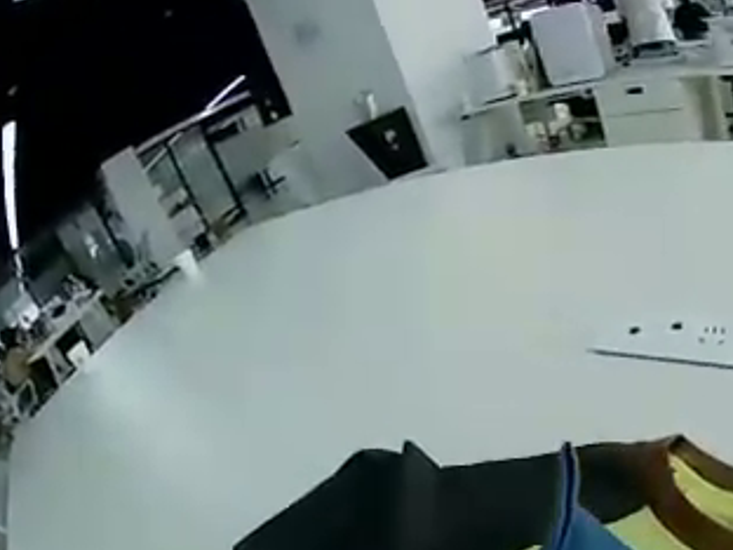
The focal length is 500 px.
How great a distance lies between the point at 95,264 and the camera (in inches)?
215.13

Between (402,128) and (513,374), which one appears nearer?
(513,374)

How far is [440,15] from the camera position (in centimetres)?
267.1

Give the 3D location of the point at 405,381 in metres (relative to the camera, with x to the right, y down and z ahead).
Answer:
(0.033, 0.093, 0.424)

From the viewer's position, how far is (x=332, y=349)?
554 mm

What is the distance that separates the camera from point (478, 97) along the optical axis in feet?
7.912

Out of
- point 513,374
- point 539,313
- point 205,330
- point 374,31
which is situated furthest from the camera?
point 374,31

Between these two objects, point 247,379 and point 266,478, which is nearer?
point 266,478

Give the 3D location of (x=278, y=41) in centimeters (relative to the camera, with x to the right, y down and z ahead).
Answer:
(-64.9, -153.1, 295.3)

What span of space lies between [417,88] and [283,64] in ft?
3.337

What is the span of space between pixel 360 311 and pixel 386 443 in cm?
26.5

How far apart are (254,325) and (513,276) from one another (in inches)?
16.92

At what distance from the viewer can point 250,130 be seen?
6.256 metres

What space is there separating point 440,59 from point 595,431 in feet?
9.072

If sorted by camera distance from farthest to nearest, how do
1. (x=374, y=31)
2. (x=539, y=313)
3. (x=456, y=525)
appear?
(x=374, y=31) → (x=539, y=313) → (x=456, y=525)

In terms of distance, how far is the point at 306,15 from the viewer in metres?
2.714

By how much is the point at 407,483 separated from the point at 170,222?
628.8 centimetres

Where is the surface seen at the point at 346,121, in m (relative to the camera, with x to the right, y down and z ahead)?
(-0.160, -0.935, 2.916)

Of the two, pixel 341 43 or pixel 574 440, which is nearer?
pixel 574 440

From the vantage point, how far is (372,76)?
8.688ft

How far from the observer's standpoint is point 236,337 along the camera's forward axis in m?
0.767

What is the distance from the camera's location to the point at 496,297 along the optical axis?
487mm

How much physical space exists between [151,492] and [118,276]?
5.886m
